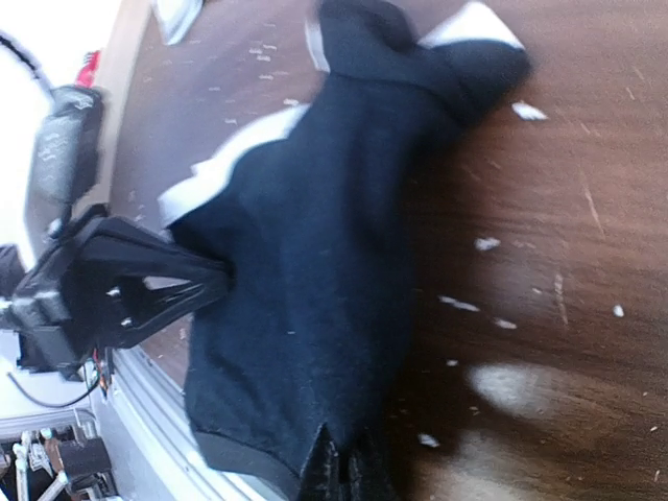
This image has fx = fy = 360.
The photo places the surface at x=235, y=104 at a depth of 19.5 centimetres.
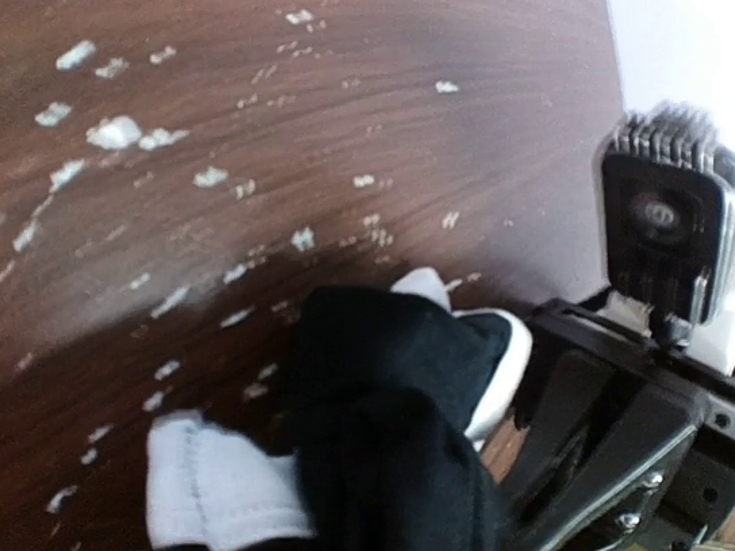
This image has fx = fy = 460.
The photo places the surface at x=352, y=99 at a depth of 10.6 centimetres.
